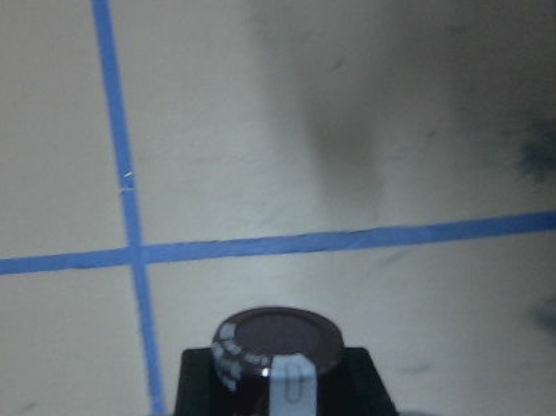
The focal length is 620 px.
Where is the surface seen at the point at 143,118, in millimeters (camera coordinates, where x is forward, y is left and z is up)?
(348, 77, 51)

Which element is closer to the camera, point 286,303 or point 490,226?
point 490,226

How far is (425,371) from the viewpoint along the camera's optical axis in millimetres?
359

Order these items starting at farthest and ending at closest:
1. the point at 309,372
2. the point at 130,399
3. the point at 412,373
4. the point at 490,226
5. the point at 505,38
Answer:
1. the point at 130,399
2. the point at 412,373
3. the point at 490,226
4. the point at 505,38
5. the point at 309,372

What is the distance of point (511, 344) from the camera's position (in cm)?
35.0

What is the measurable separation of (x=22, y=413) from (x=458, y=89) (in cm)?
32.9

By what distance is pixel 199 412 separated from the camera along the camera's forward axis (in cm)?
12.9

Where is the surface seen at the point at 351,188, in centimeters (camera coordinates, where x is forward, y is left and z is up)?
(34.3, -4.0, 1.1)

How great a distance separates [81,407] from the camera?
390 millimetres

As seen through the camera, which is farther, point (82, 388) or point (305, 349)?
point (82, 388)

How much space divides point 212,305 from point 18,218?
130 millimetres

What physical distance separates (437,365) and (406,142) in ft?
0.409

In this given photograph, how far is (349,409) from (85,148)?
261 millimetres

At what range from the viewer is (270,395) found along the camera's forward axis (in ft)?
0.440

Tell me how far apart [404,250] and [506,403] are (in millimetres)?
100

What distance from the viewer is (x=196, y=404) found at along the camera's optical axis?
0.132 metres

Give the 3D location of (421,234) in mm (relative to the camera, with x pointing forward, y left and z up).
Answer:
(343, -76, -14)

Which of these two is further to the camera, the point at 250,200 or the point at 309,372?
the point at 250,200

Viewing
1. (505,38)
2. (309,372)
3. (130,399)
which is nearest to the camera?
(309,372)

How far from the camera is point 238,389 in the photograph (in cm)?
13.6

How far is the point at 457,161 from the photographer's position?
1.093 ft

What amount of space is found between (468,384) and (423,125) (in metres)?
0.144

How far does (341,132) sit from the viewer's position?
1.105ft
